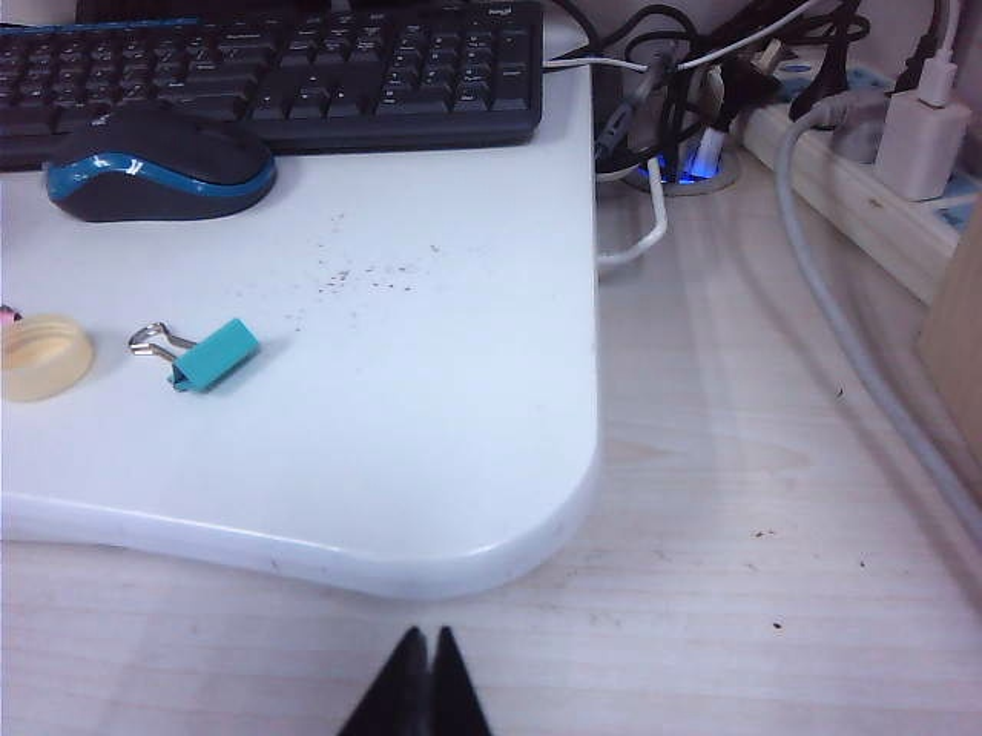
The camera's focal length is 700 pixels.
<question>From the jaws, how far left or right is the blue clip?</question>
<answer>Left by 3 in</answer>
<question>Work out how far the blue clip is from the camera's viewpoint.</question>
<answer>About 9 in</answer>
